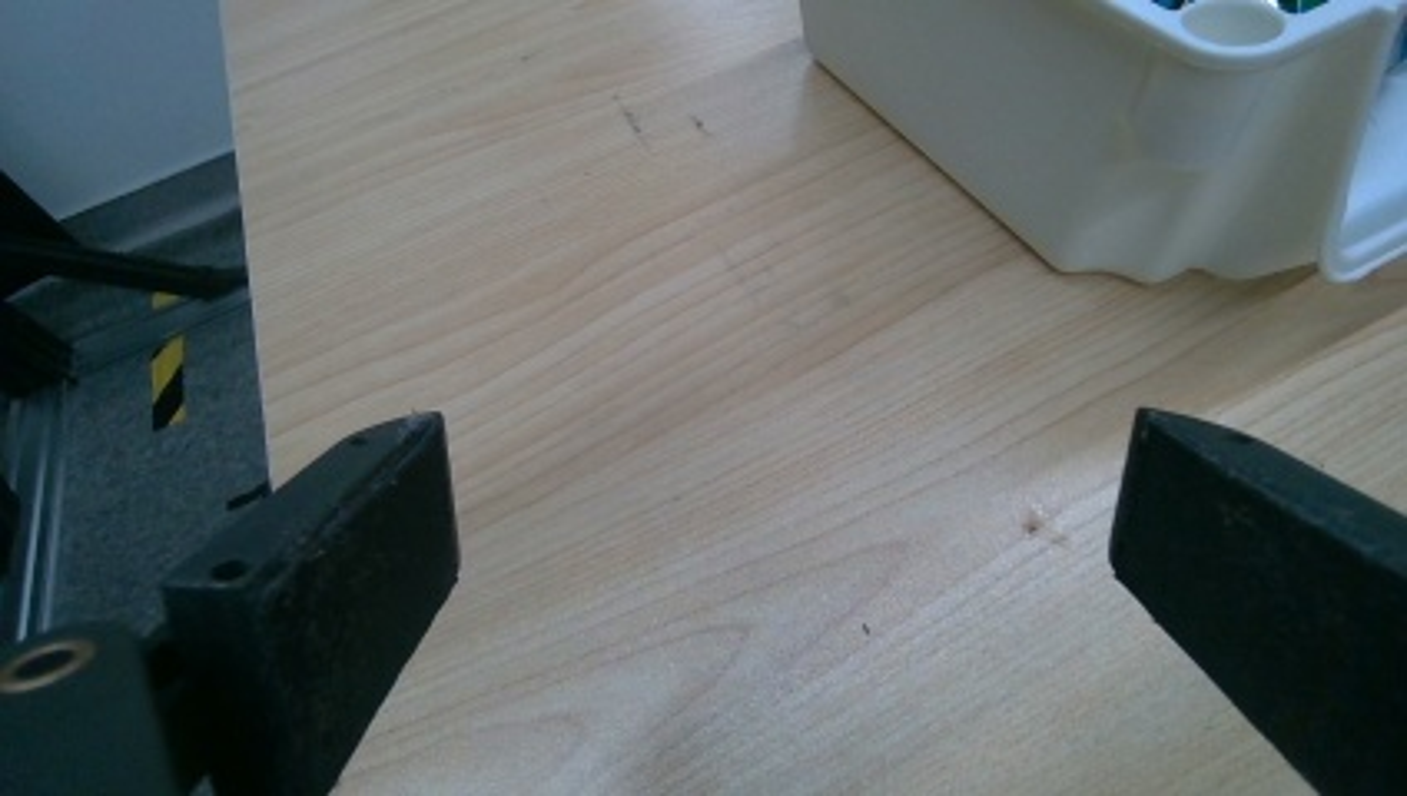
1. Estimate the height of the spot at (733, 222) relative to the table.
Around 0.0 centimetres
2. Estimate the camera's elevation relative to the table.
Around 15.8 centimetres
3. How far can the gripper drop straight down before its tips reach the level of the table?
Around 6.0 centimetres
